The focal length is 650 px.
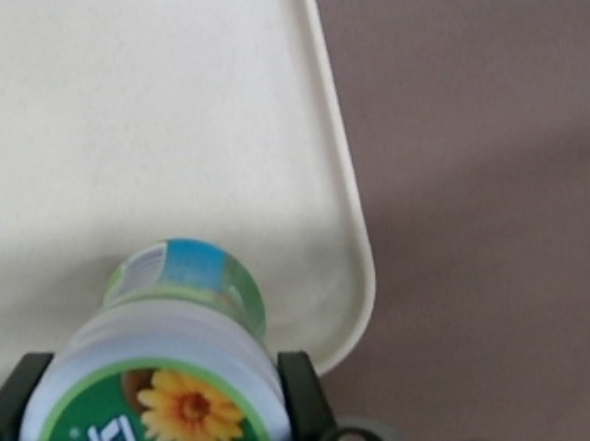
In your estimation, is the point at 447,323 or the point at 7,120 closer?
the point at 7,120

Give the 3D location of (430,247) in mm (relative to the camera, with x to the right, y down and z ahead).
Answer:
(45, 8, 229)

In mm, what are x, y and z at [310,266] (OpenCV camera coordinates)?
(4, 15, 223)

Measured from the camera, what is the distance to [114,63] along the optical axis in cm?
20.4

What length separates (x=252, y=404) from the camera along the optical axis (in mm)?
125

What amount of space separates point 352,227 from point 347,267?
0.014 metres

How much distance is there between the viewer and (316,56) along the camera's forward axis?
0.209m

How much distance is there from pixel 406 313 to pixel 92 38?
0.141m

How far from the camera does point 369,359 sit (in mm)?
235

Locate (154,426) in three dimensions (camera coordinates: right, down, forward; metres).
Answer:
(-0.026, 0.038, 0.124)

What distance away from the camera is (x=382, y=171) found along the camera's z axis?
222mm

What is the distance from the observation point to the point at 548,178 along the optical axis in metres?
0.229

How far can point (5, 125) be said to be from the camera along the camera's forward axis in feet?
0.670

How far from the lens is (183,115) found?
0.688ft

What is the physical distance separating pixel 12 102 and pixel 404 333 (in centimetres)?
15.4

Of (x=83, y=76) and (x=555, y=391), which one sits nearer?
(x=83, y=76)

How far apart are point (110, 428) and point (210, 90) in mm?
119

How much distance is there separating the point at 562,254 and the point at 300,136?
98mm

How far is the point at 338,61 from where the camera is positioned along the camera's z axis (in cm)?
21.4

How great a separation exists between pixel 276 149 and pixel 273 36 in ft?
0.121

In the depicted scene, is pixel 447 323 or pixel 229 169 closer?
pixel 229 169
